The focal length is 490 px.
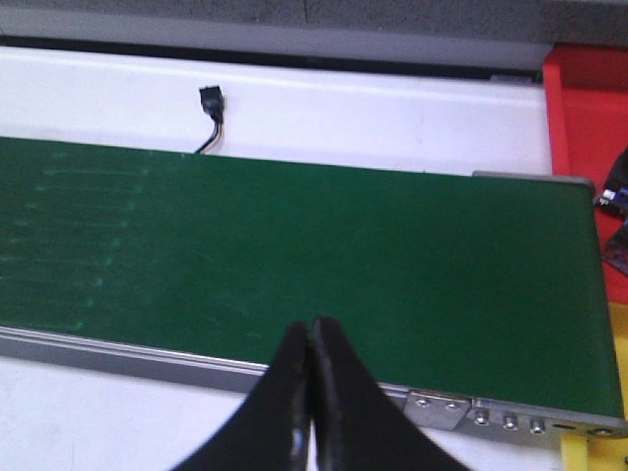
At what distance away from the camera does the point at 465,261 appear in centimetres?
30.0

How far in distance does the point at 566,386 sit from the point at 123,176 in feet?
1.014

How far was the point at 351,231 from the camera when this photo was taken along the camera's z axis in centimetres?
31.6

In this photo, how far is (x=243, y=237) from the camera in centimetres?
31.9

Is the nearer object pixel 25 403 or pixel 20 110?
pixel 25 403

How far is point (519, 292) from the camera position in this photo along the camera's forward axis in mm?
287

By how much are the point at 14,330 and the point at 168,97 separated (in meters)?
0.277

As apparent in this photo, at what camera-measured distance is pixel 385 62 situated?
48.5cm

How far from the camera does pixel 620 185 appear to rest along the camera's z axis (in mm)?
362

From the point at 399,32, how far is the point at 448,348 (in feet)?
0.970

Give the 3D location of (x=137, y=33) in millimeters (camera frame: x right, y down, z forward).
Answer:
(-185, -213, 511)

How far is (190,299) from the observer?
0.298m

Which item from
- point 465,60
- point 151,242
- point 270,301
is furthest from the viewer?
point 465,60

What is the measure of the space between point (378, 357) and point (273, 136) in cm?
25.4

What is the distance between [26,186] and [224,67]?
9.31 inches

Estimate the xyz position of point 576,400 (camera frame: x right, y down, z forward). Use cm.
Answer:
(13.4, 8.4, 25.5)

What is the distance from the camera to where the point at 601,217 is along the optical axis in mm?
385

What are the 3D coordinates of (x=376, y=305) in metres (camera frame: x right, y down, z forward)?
(0.037, 0.041, 0.289)

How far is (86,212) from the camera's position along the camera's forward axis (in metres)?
0.338

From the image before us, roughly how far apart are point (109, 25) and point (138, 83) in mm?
71

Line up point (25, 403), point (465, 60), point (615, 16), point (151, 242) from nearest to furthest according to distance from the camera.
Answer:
1. point (151, 242)
2. point (25, 403)
3. point (615, 16)
4. point (465, 60)

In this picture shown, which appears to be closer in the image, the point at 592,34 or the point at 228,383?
the point at 228,383
